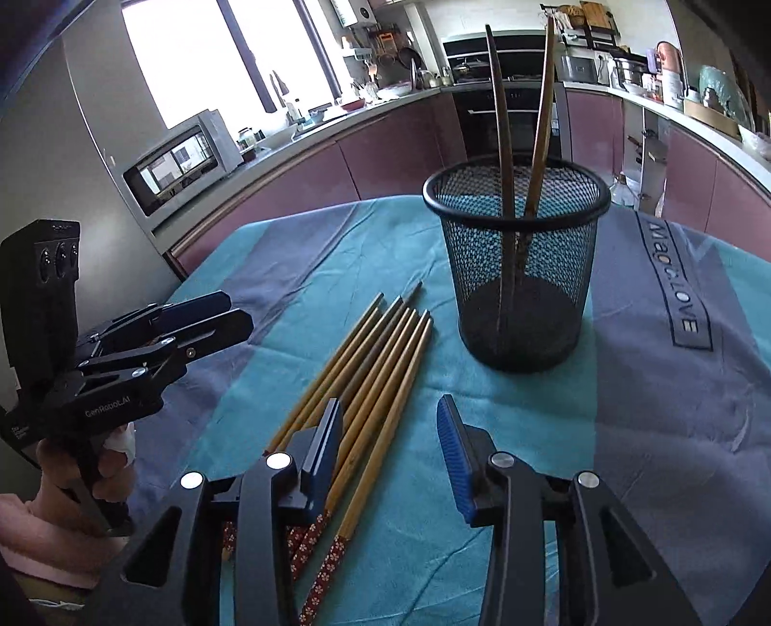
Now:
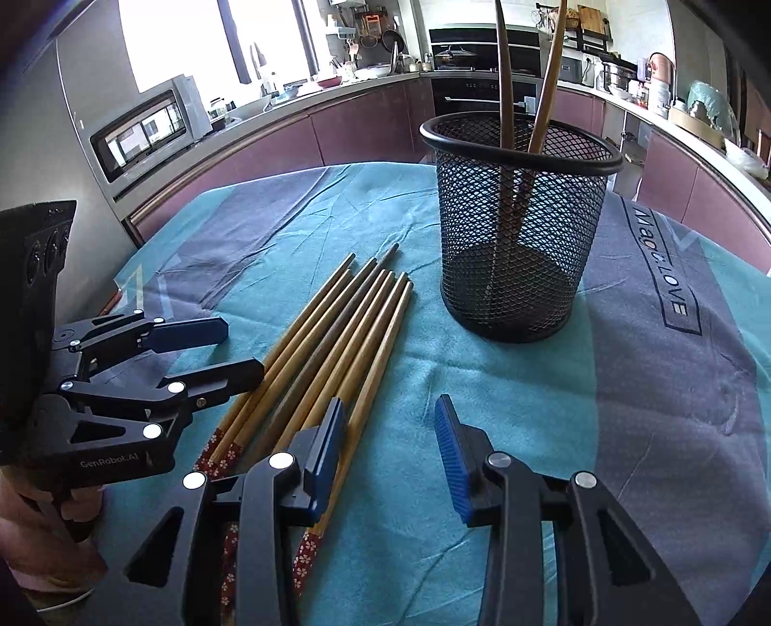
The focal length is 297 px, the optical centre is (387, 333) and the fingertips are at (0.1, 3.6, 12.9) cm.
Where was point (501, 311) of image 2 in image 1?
[509, 344]
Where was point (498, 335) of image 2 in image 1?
[507, 366]
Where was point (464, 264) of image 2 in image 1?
[474, 303]
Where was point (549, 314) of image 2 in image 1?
[555, 344]
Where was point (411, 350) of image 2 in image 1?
[431, 382]
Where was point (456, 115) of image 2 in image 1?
[459, 164]
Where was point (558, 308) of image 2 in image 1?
[563, 337]
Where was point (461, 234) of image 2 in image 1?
[470, 277]
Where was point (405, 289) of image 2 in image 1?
[426, 325]
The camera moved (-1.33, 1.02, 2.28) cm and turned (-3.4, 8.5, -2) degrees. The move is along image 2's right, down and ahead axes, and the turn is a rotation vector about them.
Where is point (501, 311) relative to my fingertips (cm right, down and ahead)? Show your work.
Same point in image 1: (509, 344)
Lens distortion: small
Without the rotation = (509, 344) rotated by (3.4, -8.5, 2) degrees = (460, 330)
Shift in x = 460 - 501 = -41 px
Pixels from centre = 460 - 387 = 73 px
Depth = (focal length * move right - pixels from centre * move ahead) / shift = (297 * (-1.33) - 73 * 2.28) / (-41) = (-395.01 - 166.44) / (-41) = -561.45 / (-41) = 13.7 cm
Right of the camera ≈ 5.6 cm
Down from the camera ≈ -1.1 cm
From the fingertips = (right, down, depth) - fingertips = (5.6, -1.1, 13.7) - (0.1, 3.6, 12.9) = (5.5, -4.7, 0.8) cm
Would the fingertips close on that exact spot? no
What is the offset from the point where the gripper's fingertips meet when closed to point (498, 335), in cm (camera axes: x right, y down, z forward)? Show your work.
Same point in image 1: (507, 366)
Lens distortion: small
Without the rotation = (507, 366) rotated by (3.4, -8.5, 2) degrees = (457, 350)
Shift in x = 457 - 498 = -41 px
Pixels from centre = 457 - 387 = 70 px
Depth = (focal length * move right - pixels from centre * move ahead) / shift = (297 * (-1.33) - 70 * 2.28) / (-41) = (-395.01 - 159.6) / (-41) = -554.61 / (-41) = 13.5 cm
Right of the camera ≈ 5.3 cm
Down from the camera ≈ 0.1 cm
From the fingertips = (right, down, depth) - fingertips = (5.3, 0.1, 13.5) - (0.1, 3.6, 12.9) = (5.2, -3.5, 0.6) cm
Would the fingertips close on that exact spot? no
